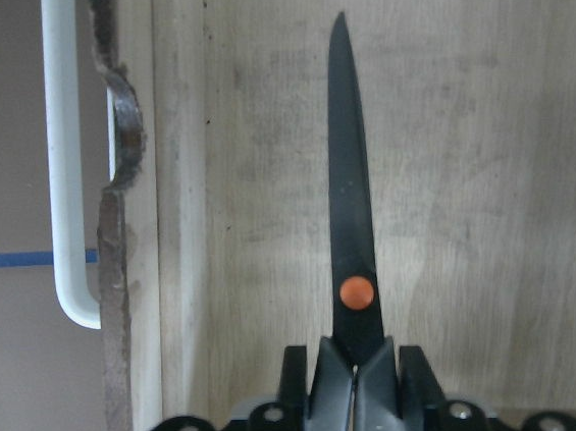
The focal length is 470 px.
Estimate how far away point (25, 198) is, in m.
0.331
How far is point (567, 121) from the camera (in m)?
0.207
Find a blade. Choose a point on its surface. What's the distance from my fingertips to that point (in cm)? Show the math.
Where the fingertips would meet: at (352, 409), depth ≈ 16.0 cm
Blade: at (357, 327), depth ≈ 13.7 cm
Forward = object depth − fingertip depth = 13.7 − 16.0 = -2.3 cm
Right of the fingertips ≈ 0.0 cm
Down from the fingertips ≈ -3.2 cm
Distance = √(forward² + right² + down²) = √((-2.3)² + 0.0² + (-3.2)²) = 3.9 cm
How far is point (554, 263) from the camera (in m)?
0.214
